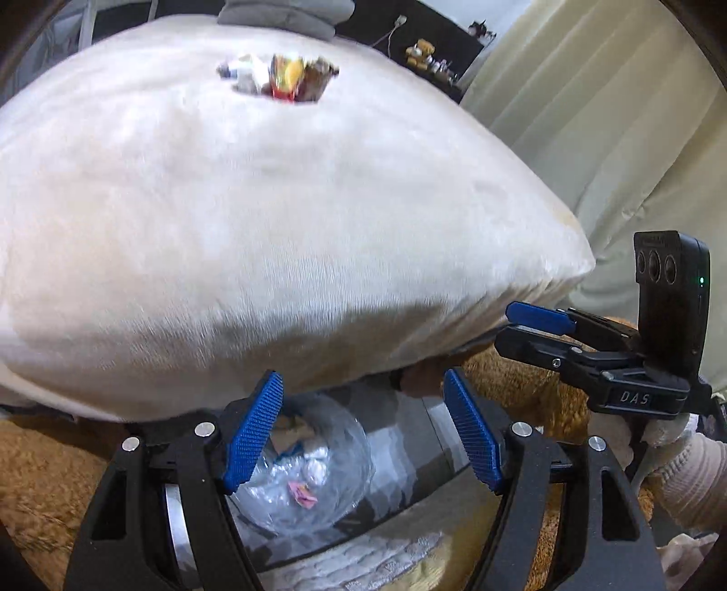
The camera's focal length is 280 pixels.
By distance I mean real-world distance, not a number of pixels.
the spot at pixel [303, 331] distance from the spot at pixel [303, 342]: 11mm
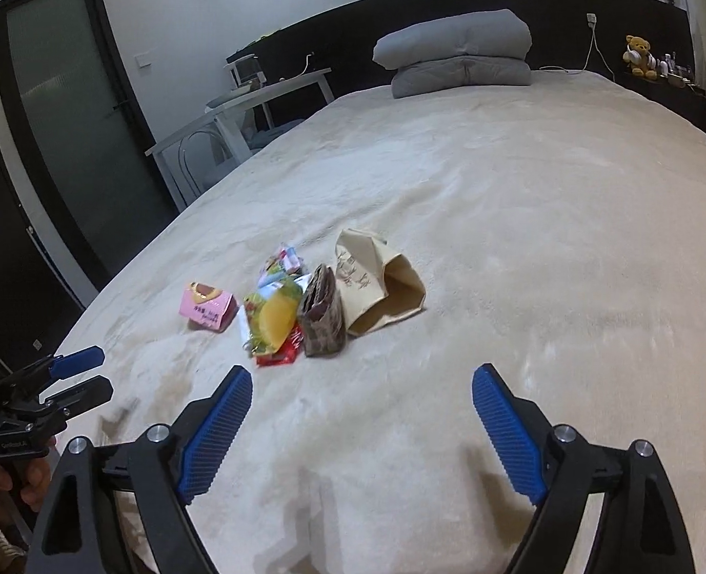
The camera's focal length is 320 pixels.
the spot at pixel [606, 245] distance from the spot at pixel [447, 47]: 1196mm
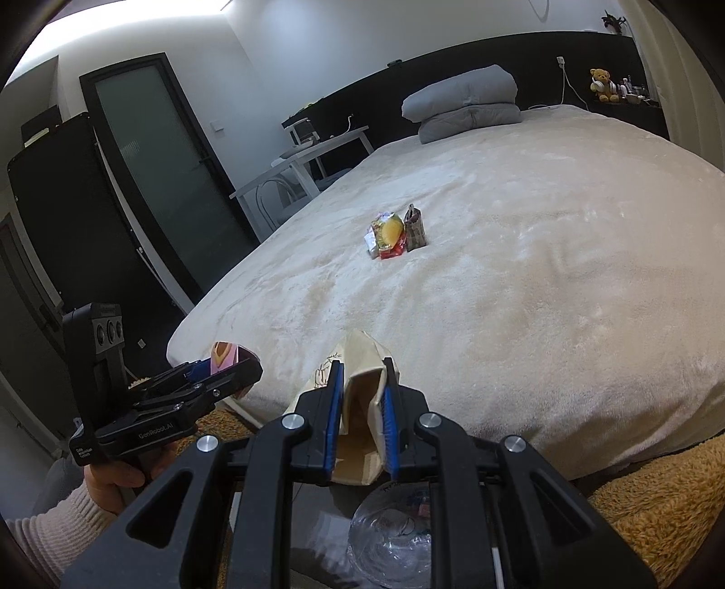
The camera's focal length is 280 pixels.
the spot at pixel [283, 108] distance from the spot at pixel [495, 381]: 2607mm
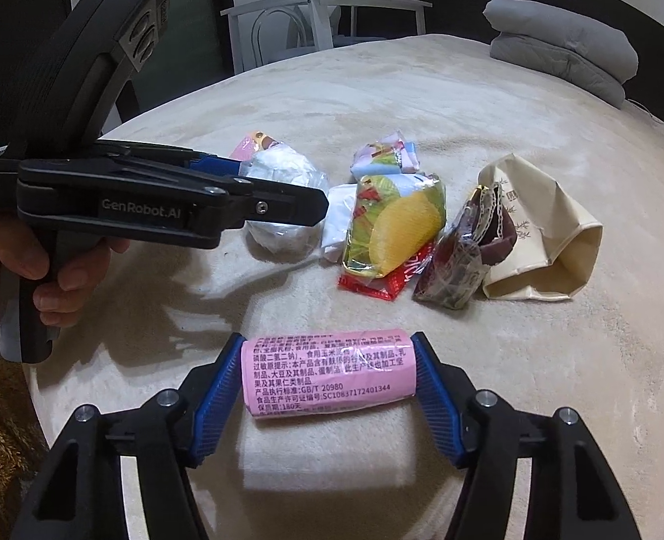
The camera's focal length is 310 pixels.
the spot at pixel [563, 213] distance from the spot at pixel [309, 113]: 292mm
